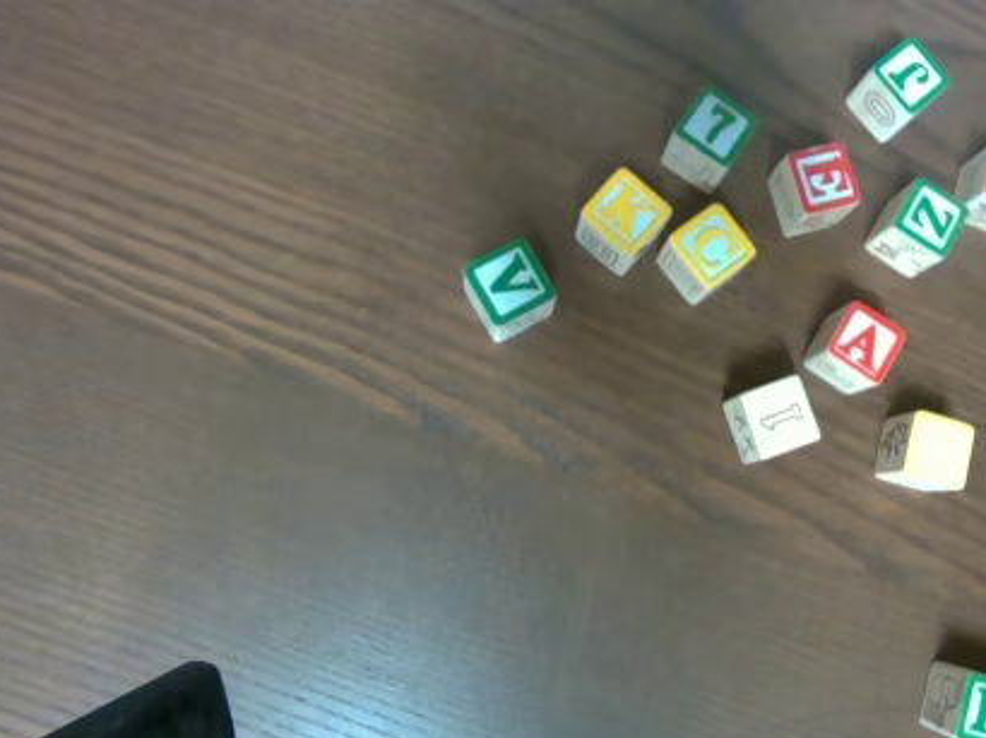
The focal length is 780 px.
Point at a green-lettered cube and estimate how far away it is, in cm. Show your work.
Pixel: (508, 284)
Edge pixels: (490, 252), (528, 328)
Apparent size = sqrt((528 - 490)^2 + (328 - 252)^2) = 85 px
Actual size ≈ 3.5 cm
Distance from the camera = focal length * actual size / apparent size = 780 * 3.5 / 85 = 32.1 cm
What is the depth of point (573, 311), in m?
0.365
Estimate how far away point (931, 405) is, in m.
0.385
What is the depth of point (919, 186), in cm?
36.4
